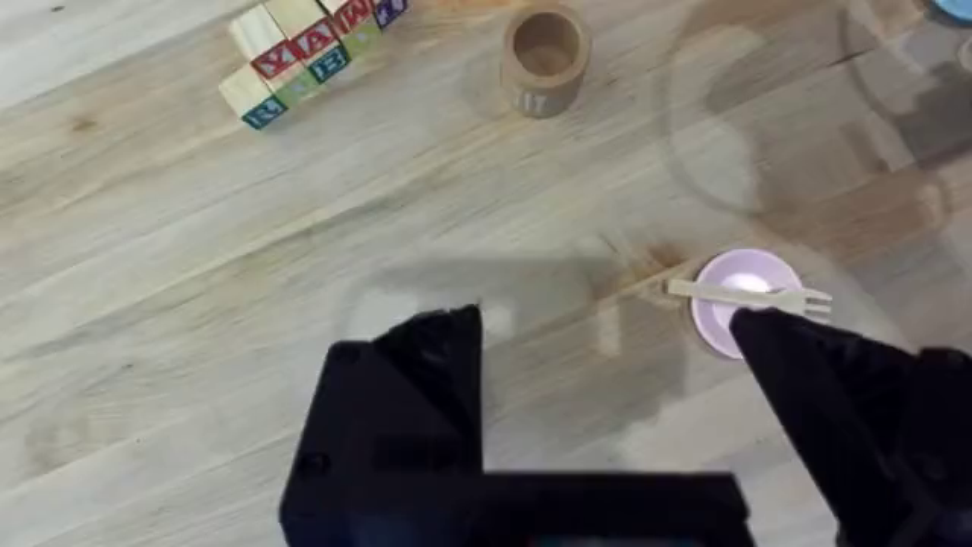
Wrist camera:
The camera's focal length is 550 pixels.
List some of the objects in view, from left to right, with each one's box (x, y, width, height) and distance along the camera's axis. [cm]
1. wooden letter block: [220, 64, 67, 65]; 39.8 cm
2. wooden letter block: [229, 5, 70, 74]; 36.8 cm
3. wooden letter block: [266, 62, 54, 46]; 40.6 cm
4. wooden letter block: [266, 0, 83, 84]; 37.8 cm
5. wooden letter block: [342, 15, 39, 44]; 41.1 cm
6. wooden cup: [501, 2, 91, 117]; 39.7 cm
7. wooden fork: [667, 280, 165, 44]; 40.2 cm
8. pink bowl: [691, 249, 111, 111]; 39.9 cm

